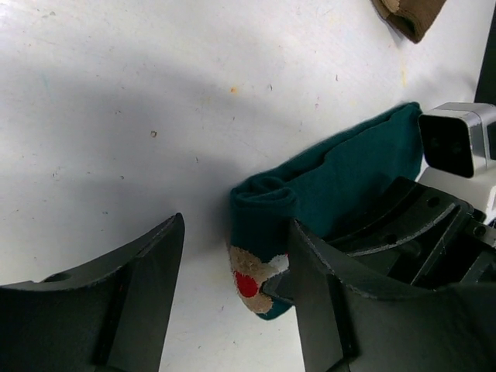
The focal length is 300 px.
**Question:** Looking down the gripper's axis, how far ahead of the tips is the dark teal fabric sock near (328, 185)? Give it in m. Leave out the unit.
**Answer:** 0.045

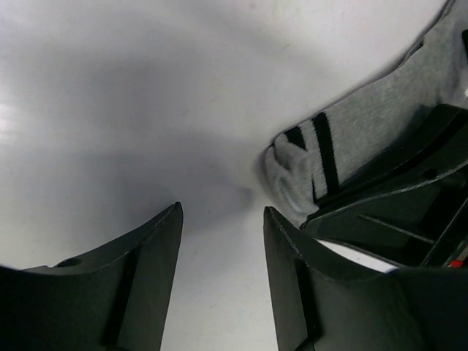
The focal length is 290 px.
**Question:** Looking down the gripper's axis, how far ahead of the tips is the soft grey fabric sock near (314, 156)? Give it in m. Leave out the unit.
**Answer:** 0.044

